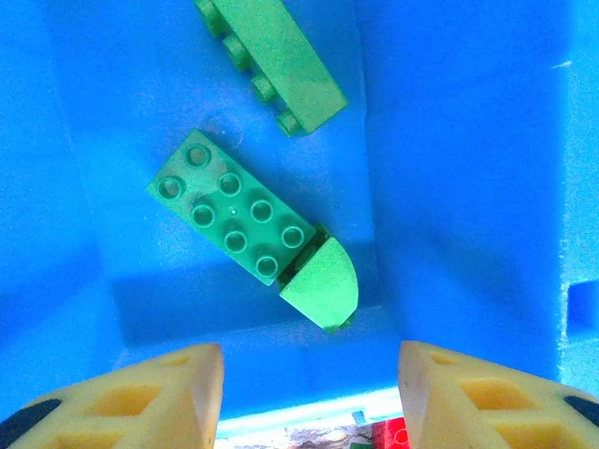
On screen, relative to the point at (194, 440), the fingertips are higher.
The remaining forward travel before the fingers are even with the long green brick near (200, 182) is 2.7 inches.
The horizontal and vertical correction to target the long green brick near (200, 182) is 1.7 inches to the left and 1.0 inches up.
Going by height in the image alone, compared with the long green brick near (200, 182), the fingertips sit lower.
